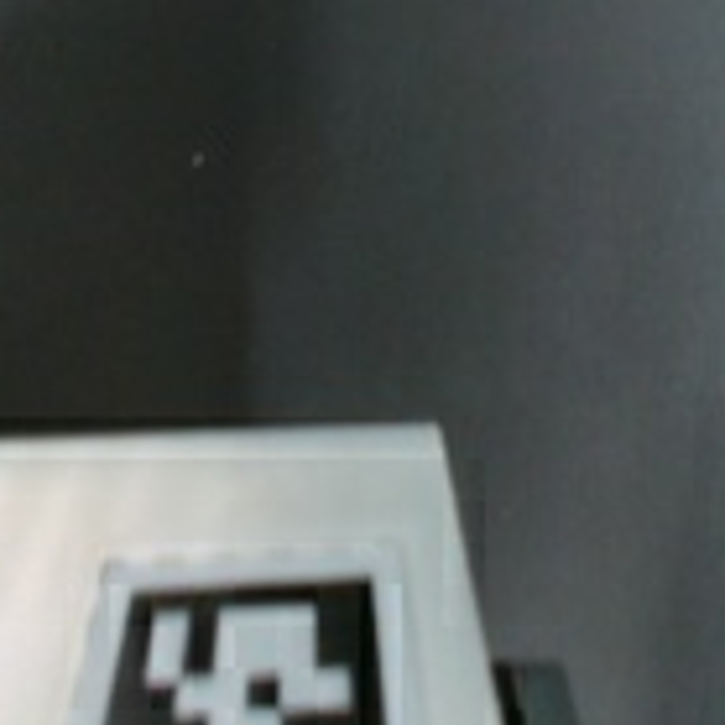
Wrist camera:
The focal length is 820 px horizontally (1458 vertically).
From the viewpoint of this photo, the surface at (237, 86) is 4.2 inches away.
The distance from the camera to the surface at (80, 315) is 4.4 inches.
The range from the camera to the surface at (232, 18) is 4.2 inches.
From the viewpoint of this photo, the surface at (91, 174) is 4.3 inches away.
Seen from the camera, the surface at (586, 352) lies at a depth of 4.6 inches.
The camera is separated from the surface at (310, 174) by 4.3 inches.
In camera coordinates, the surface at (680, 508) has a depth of 4.8 inches.
